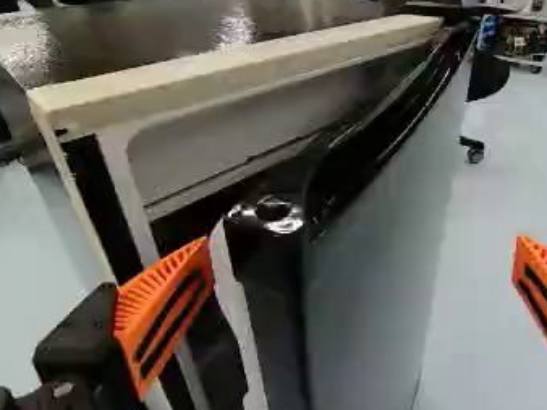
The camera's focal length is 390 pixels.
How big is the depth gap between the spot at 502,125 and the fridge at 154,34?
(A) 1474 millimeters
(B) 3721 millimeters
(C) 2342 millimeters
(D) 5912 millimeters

A

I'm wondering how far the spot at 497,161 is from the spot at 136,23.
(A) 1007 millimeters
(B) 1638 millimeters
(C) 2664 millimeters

B

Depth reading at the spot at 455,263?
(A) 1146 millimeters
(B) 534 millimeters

A

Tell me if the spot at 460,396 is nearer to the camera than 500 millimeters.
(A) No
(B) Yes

A

